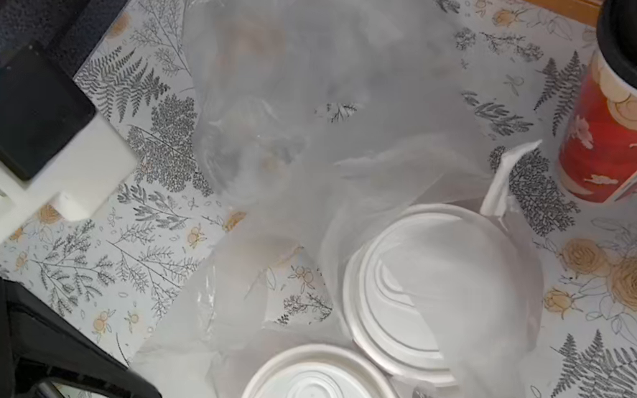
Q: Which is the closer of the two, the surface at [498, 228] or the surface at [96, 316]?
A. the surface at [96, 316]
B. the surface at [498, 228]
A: B
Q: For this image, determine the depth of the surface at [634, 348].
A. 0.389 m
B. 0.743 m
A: A
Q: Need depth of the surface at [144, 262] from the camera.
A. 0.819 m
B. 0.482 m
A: B
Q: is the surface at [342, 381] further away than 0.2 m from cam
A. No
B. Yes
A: B
